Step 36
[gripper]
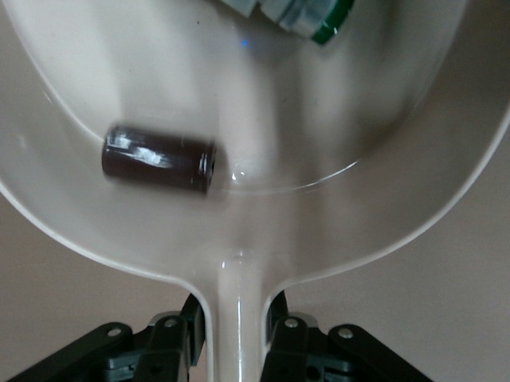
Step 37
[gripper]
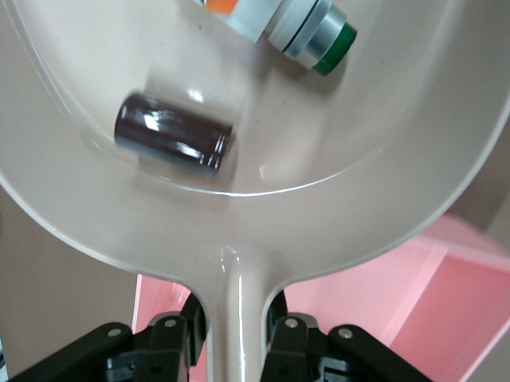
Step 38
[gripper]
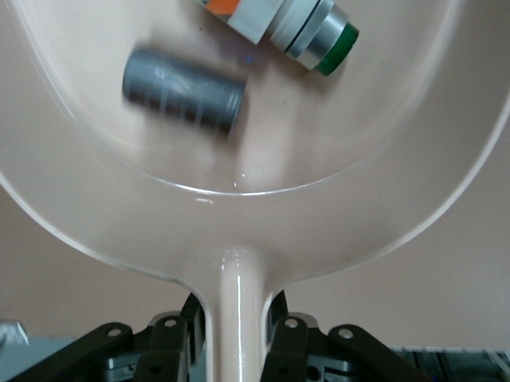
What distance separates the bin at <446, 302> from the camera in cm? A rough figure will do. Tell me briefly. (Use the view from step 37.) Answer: That's 33 cm.
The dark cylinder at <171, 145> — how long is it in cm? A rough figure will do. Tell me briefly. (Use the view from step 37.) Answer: close to 6 cm
